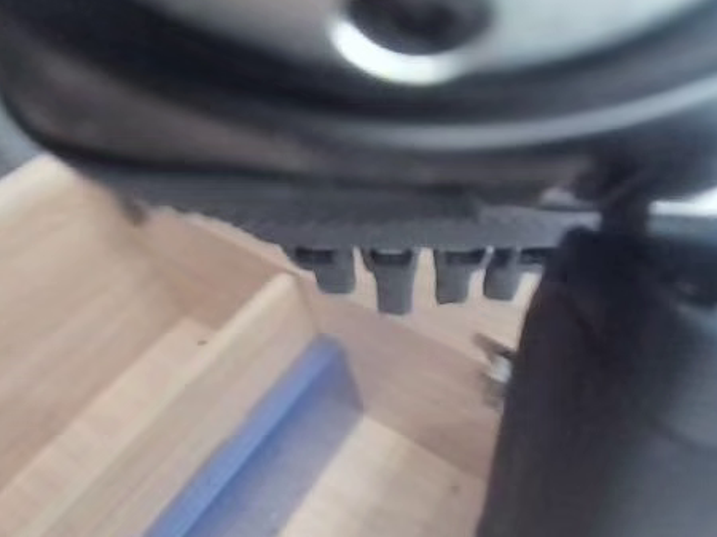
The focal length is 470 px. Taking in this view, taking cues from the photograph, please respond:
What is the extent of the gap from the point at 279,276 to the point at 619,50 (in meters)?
0.44

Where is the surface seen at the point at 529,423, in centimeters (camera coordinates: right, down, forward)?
(2.4, 2.1, 6.1)

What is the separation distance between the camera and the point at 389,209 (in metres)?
0.07

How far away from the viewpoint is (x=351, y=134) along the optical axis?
54 millimetres

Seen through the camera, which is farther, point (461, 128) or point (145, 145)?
point (145, 145)

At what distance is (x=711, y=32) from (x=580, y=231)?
26 mm

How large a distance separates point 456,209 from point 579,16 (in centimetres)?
2.6

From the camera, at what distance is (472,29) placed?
4.5 centimetres

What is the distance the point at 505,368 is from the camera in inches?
13.57

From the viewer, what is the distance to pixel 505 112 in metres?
0.05

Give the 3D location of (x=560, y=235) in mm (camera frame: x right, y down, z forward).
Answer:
(28, -5, 65)

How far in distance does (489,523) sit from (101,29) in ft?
0.28

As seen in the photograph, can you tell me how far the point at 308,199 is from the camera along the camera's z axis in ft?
0.21

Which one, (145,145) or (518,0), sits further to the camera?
(145,145)

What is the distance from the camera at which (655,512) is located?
46mm

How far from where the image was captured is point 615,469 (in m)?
0.05

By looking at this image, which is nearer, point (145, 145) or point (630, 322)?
point (630, 322)

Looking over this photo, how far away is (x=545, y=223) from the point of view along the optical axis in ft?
0.21

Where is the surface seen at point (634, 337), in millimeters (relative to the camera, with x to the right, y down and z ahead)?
(28, 7, 45)

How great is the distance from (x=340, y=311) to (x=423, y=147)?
39.9 cm

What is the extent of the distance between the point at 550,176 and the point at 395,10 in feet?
0.07
